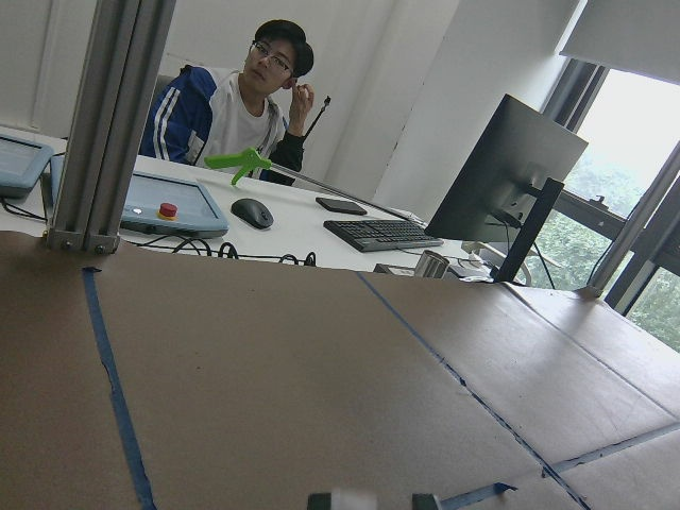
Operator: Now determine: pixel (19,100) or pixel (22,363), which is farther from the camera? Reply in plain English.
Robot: Of the two, pixel (19,100) and pixel (22,363), the farther is pixel (19,100).
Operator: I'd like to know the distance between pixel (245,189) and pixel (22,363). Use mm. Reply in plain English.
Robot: The real-world distance between pixel (245,189) and pixel (22,363) is approximately 960 mm.
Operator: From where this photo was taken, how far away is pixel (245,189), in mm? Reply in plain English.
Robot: The distance between the lens and pixel (245,189) is 1297 mm.
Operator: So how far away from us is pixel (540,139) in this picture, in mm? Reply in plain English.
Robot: In this image, the depth of pixel (540,139) is roughly 1113 mm.
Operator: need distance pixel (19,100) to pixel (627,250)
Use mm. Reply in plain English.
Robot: The vector from pixel (19,100) to pixel (627,250) has a length of 2264 mm.
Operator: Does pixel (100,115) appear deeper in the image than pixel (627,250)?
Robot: No.
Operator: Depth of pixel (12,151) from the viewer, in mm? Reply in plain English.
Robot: Looking through the camera, pixel (12,151) is about 873 mm away.
